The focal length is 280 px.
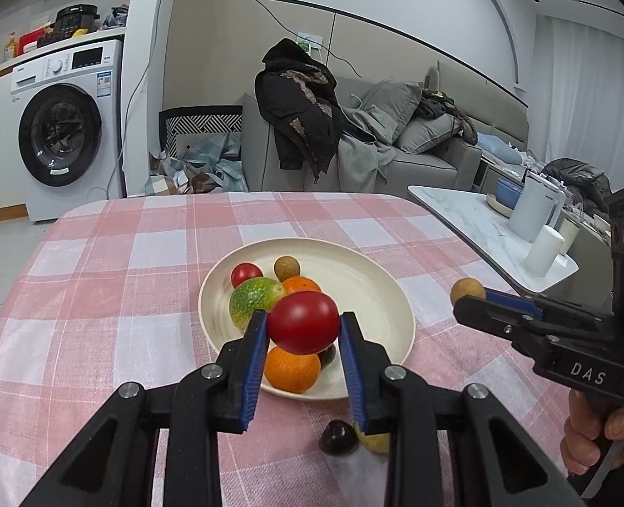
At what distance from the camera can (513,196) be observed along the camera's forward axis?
2.917 feet

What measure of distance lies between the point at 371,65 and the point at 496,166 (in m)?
1.107

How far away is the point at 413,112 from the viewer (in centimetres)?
140.6

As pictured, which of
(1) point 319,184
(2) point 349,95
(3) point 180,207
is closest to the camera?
(3) point 180,207

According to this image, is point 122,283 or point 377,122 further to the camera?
point 377,122

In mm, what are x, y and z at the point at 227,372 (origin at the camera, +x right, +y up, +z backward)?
(-27, -38, -81)

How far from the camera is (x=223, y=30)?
3.906ft

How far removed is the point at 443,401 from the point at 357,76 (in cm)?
200.4

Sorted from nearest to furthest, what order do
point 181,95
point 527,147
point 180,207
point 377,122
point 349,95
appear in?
point 180,207 → point 377,122 → point 181,95 → point 349,95 → point 527,147

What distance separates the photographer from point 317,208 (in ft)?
1.512

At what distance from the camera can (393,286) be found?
0.932 ft

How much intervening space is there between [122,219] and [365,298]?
35.1 cm

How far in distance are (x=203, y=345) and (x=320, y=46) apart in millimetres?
1853

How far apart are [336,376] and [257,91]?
3.779 feet

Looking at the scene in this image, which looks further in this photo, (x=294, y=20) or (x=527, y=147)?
(x=527, y=147)

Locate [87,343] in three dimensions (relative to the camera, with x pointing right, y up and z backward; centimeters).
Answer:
(-19.8, -8.2, -17.8)

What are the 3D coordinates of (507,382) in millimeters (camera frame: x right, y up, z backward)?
(205, -136, -216)

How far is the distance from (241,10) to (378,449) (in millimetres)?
1907

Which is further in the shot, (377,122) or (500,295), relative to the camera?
(377,122)

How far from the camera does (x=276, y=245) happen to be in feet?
1.029

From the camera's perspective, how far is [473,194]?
1067 mm

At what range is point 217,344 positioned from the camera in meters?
0.199

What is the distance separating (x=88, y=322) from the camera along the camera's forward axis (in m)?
0.195
